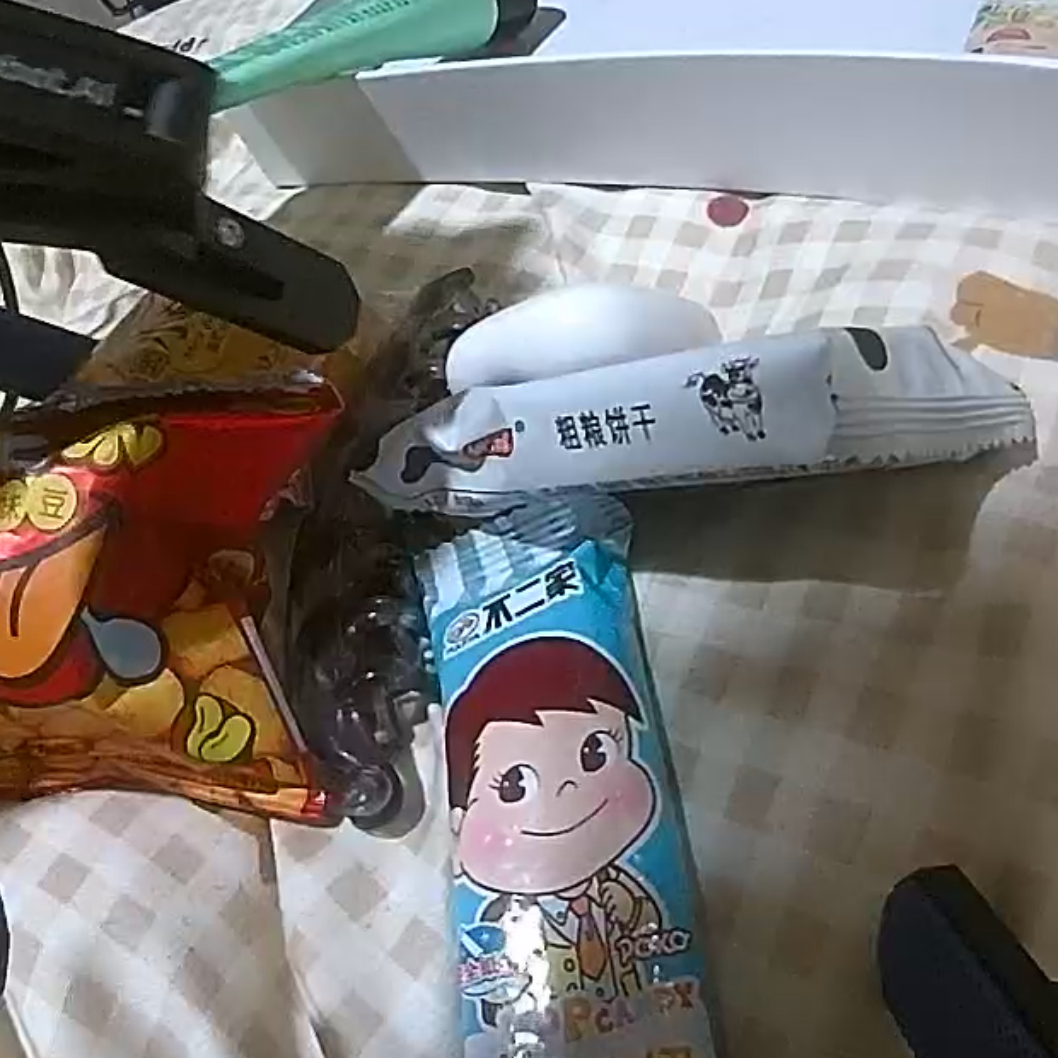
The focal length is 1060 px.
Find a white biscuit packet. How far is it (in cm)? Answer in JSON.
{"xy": [686, 424], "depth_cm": 12.8}
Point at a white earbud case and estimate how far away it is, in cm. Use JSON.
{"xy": [584, 321], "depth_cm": 17.6}
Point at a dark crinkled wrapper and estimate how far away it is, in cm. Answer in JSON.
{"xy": [360, 630], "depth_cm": 18.0}
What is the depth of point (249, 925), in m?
0.156
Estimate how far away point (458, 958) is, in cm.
14.0
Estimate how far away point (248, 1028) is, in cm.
14.5
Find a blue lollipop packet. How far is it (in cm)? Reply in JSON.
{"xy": [584, 935], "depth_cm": 13.2}
